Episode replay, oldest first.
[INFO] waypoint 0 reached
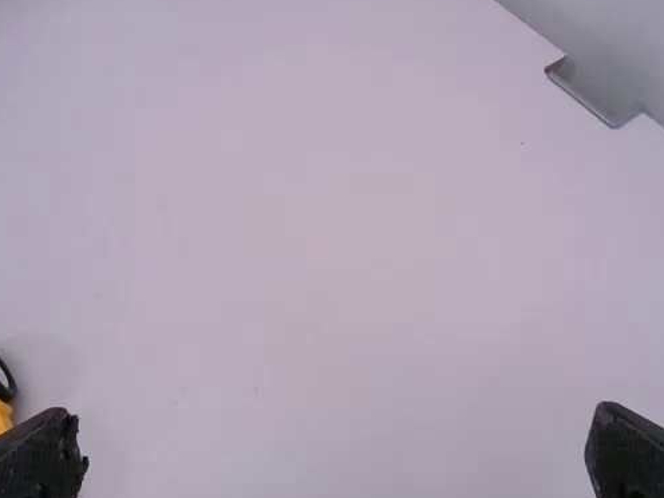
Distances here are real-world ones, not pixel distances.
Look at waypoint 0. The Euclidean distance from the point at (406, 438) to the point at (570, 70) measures 29 centimetres.
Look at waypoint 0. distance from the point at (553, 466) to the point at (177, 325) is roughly 18 centimetres
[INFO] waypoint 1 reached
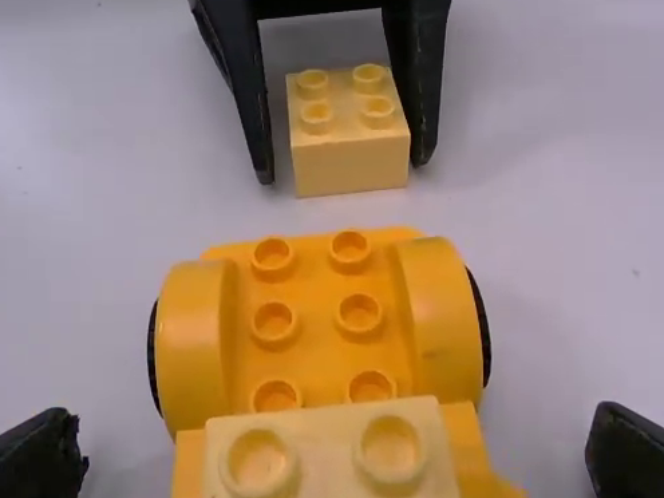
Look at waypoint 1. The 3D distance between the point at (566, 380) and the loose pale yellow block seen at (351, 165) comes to 8 centimetres.
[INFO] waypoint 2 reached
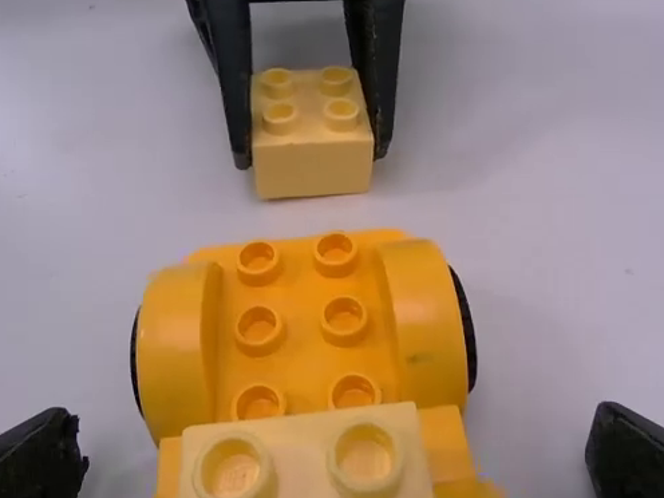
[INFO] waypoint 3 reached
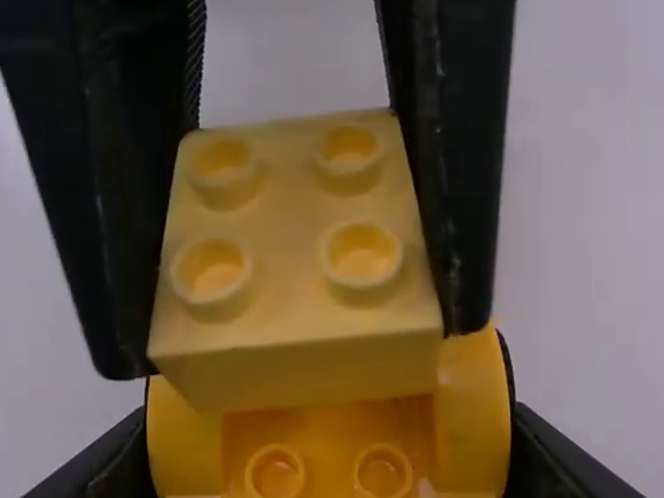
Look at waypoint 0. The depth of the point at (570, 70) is 37 centimetres.
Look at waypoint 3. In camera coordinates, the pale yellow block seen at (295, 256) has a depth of 6 centimetres.
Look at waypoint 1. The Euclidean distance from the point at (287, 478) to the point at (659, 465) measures 5 centimetres.
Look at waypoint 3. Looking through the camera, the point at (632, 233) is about 14 centimetres away.
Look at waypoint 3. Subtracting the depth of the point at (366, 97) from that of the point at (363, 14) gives 4 centimetres.
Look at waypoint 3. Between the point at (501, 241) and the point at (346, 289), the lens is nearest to the point at (346, 289).
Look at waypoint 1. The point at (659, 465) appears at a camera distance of 7 centimetres.
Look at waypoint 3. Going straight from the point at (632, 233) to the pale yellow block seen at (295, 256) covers 11 centimetres.
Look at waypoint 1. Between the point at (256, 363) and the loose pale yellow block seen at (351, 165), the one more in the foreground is the point at (256, 363).
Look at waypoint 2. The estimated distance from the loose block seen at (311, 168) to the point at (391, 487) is 10 centimetres.
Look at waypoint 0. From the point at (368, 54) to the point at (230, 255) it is 18 centimetres.
